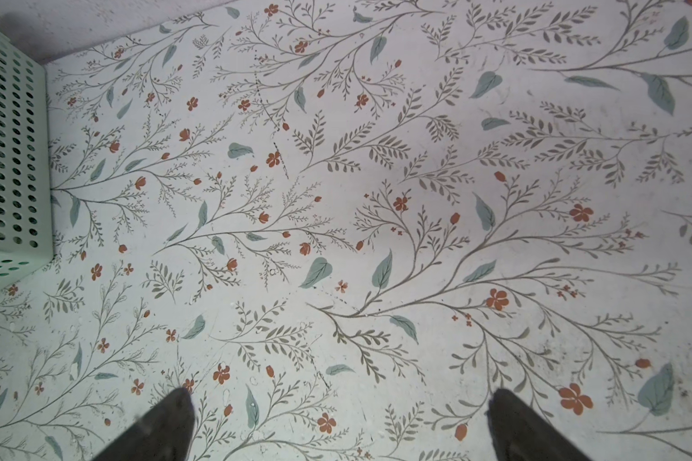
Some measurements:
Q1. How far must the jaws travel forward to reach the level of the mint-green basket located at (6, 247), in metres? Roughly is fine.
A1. 0.22

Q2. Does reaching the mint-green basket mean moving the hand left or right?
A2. left

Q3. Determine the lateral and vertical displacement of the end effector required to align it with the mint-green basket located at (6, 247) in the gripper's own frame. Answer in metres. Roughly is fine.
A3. 0.36 left, 0.07 down

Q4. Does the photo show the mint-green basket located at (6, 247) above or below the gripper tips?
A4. above

